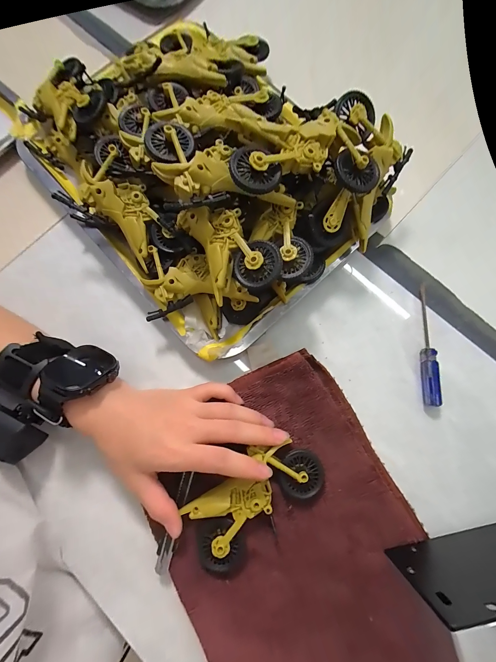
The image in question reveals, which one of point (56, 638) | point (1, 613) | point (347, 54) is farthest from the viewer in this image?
point (347, 54)

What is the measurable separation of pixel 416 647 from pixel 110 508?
26.3 centimetres

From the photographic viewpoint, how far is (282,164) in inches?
7.84

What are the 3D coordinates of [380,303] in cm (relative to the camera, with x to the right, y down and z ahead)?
(13.2, -2.8, 26.7)

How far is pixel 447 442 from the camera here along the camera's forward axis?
24.7cm

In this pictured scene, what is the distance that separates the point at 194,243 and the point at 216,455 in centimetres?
17.8

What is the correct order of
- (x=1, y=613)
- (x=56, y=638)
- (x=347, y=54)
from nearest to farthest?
1. (x=1, y=613)
2. (x=56, y=638)
3. (x=347, y=54)

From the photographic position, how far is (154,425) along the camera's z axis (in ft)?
0.688

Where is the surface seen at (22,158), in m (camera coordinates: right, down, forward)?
(-0.239, -0.183, 0.285)

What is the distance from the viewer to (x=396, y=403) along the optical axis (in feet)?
0.845

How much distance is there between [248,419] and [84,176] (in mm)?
248

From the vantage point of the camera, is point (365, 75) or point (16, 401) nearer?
point (16, 401)

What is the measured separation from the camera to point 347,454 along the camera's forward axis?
23.7 cm

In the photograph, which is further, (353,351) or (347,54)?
(347,54)

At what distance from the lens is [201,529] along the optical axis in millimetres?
221

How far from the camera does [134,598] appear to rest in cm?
23.0

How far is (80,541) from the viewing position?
233mm

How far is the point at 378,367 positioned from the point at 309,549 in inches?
6.67

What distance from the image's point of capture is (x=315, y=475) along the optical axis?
23.0cm

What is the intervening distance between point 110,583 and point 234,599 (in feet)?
0.353

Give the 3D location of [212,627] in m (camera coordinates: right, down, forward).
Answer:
(-0.028, 0.233, 0.211)

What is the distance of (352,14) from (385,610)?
61.1 cm

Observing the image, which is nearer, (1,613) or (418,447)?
(1,613)
